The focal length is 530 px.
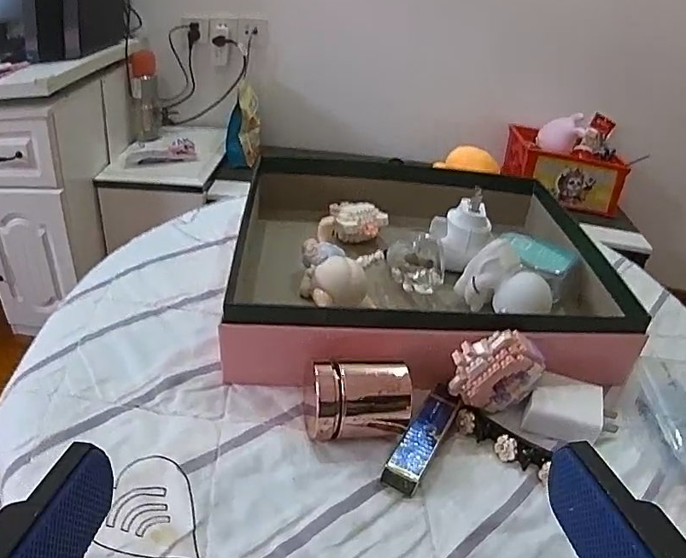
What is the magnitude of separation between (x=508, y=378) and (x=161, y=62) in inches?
57.40

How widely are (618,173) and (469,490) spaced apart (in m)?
1.33

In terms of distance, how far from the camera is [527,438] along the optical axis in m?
0.30

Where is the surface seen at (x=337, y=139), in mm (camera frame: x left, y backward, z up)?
(16, -1534, 415)

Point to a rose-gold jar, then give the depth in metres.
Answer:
[360, 403], 0.268 metres

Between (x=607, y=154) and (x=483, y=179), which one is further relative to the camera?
(x=607, y=154)

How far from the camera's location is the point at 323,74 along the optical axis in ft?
4.70

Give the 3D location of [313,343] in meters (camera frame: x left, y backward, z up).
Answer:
(0.017, -0.301, -0.037)

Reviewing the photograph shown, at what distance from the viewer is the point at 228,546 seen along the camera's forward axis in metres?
0.22

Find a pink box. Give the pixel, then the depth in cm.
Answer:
[425,352], 31.0 cm

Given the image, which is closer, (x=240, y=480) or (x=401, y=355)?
(x=240, y=480)

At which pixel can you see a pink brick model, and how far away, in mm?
(497,369), 283 mm

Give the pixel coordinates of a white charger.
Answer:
(565, 416)

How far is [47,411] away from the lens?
271 mm

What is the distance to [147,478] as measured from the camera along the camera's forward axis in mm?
244

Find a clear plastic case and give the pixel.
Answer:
[685,416]

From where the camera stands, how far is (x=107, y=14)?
3.847 ft

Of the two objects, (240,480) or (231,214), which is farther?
(231,214)

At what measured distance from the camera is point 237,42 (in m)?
1.38

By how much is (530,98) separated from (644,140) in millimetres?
432

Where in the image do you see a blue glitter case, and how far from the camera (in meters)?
(418,446), 0.270 meters

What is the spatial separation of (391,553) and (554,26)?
1.51 metres

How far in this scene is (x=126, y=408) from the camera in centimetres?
28.1
